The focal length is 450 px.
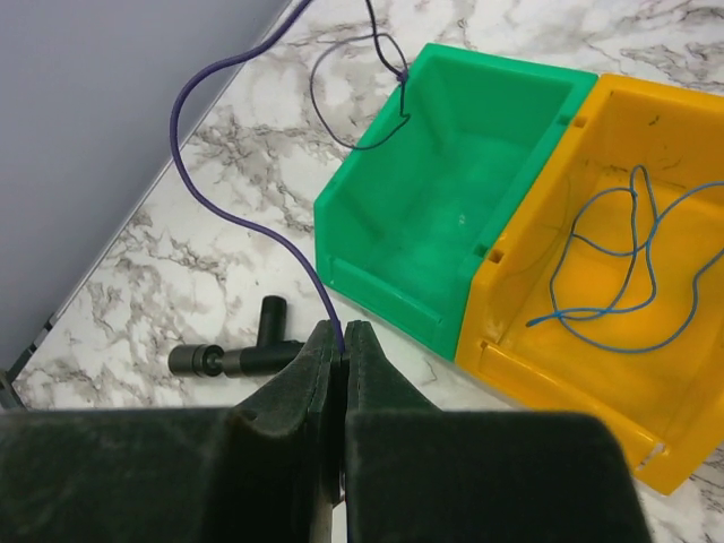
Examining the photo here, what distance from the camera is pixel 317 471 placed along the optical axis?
66 millimetres

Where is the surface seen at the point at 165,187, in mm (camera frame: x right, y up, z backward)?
(-228, 99, -505)

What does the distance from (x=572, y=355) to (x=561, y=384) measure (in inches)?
1.90

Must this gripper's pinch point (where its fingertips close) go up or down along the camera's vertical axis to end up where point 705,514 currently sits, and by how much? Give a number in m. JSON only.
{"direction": "down", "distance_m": 0.100}

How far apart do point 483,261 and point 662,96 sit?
0.12 m

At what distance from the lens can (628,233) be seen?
11.00 inches

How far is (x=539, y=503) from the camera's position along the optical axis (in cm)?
2.9

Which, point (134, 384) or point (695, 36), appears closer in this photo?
point (695, 36)

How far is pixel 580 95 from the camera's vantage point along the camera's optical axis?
0.25m

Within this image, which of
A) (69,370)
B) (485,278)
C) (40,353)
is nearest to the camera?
(485,278)

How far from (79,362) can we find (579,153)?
19.10 inches

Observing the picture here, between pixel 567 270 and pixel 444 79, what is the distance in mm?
159

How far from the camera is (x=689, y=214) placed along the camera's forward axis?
270 millimetres

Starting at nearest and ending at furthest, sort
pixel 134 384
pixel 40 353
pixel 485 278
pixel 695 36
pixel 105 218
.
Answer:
pixel 485 278 → pixel 695 36 → pixel 134 384 → pixel 40 353 → pixel 105 218

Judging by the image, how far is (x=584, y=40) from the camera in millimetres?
356

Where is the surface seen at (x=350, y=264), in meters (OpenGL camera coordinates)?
(-0.010, 0.007, -0.308)

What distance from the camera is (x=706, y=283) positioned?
0.25m

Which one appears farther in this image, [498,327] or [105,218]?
[105,218]

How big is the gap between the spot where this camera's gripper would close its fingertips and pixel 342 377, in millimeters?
51

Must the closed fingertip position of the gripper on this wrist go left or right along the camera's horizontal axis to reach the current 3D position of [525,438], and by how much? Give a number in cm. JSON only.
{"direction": "right", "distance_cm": 1.8}

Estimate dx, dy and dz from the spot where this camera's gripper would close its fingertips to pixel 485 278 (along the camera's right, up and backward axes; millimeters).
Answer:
(68, 17, -77)

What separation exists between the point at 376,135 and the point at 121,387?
329 millimetres

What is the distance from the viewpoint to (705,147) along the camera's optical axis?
0.764ft

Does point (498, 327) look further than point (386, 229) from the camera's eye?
No

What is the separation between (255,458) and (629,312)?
0.28 metres

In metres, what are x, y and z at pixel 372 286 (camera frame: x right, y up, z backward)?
(0.005, -0.008, -0.294)

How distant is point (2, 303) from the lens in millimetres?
497
